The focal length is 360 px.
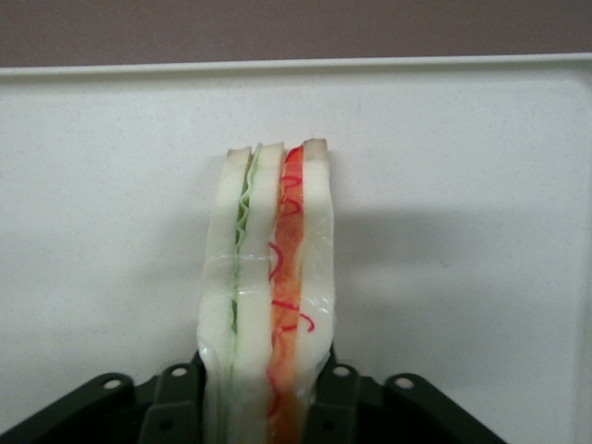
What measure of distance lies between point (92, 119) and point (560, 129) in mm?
245

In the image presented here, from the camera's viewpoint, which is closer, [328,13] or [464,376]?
[328,13]

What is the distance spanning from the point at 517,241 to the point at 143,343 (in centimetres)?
21.6

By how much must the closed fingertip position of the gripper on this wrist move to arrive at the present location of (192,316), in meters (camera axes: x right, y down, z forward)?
(-0.045, -0.004, 0.031)

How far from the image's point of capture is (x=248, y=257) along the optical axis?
13.2 centimetres

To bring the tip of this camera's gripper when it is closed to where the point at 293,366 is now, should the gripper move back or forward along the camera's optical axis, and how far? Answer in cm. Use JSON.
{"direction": "back", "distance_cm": 4.9}

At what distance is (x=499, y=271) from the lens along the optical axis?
0.668ft

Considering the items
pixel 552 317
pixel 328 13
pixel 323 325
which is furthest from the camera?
pixel 552 317

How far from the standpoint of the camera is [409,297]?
203mm

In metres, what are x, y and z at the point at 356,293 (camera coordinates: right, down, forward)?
(0.032, 0.037, 0.200)

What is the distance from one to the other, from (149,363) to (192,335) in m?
0.030

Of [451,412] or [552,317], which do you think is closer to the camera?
[451,412]

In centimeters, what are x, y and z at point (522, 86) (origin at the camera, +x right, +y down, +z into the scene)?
(11.8, -7.4, 18.8)

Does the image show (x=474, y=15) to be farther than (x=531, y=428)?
No

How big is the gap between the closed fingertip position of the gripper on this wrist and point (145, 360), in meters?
0.082

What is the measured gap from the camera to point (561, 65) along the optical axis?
7.38 inches

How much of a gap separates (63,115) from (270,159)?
4.29 inches

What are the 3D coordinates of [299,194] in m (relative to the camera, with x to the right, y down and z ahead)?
(0.000, -0.013, 0.142)

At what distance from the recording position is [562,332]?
0.696ft

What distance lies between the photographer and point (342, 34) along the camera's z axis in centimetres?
18.0

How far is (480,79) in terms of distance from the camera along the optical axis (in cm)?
18.7

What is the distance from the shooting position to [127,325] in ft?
0.634

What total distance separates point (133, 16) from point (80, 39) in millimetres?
28

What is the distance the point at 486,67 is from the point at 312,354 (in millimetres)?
170

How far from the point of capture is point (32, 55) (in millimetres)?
173

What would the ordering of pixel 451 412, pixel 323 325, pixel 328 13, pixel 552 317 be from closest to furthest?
pixel 451 412 → pixel 323 325 → pixel 328 13 → pixel 552 317

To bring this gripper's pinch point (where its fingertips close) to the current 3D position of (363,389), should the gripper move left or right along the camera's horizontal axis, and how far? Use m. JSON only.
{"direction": "right", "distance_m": 0.033}
